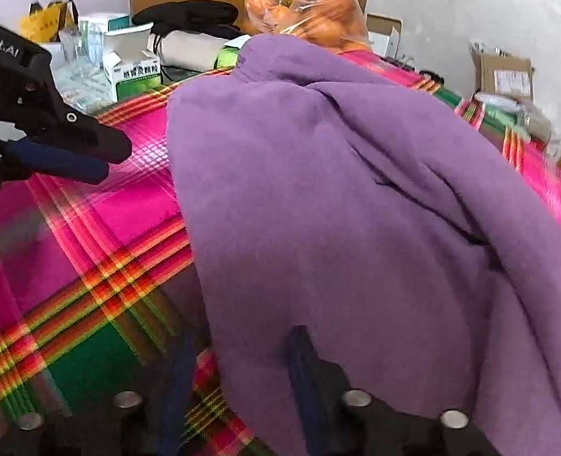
### what is distance of the purple garment at [353, 221] to the camera
Give it in centimetres. Digits only.
16.9

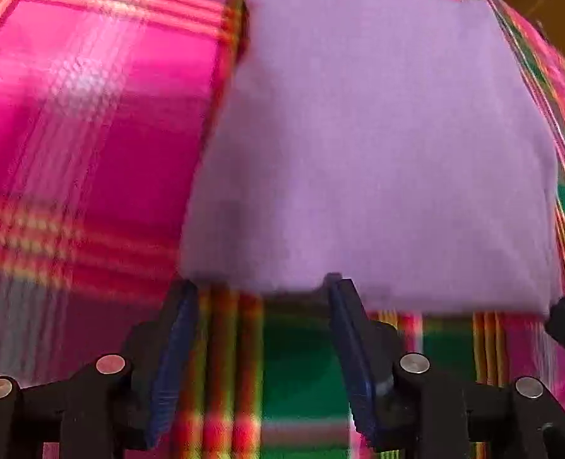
### what is distance of the surface at [499, 72] to the camera
Give it in centimetres. Digits only.
21.8

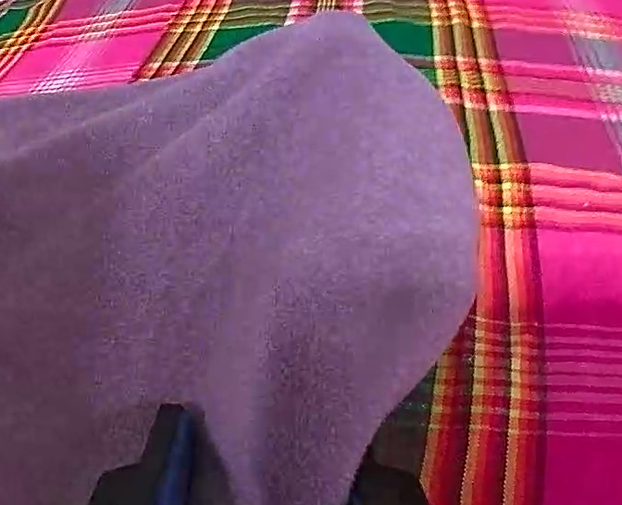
### what is distance of the surface at [506, 444] to the camera
Give it in centimetres. Digits only.
12.8

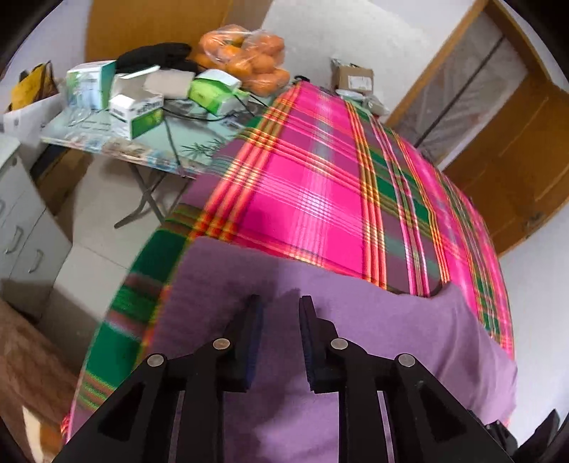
### what is distance of the folding table at [107, 142] to the camera
Give it in centimetres. Digits only.
28.5

